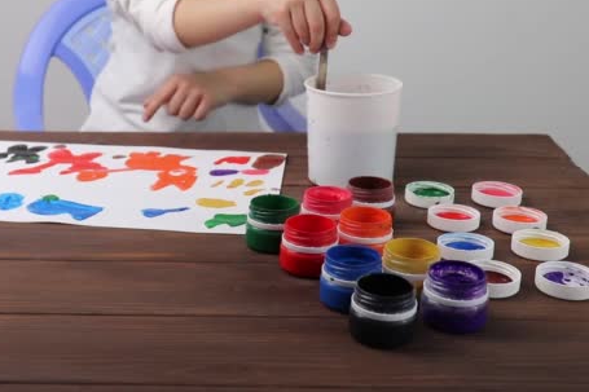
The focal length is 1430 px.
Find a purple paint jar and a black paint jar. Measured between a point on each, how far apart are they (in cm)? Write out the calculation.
Purple paint jar: at (455, 298), depth ≈ 94.0 cm
Black paint jar: at (383, 311), depth ≈ 91.9 cm
Gap in the image plane ≈ 5.0 cm
Depth gap = 94.0 - 91.9 = 2.1 cm
Distance = sqrt(gap in the image plane^2 + depth gap^2) = sqrt(5.0^2 + 2.1^2) = 5.4 cm
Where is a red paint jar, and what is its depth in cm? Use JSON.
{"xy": [306, 243], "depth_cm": 101.8}
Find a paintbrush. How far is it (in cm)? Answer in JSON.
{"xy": [324, 48], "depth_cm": 123.1}
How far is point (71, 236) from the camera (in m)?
1.102
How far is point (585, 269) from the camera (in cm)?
102.2
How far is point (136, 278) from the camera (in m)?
1.023
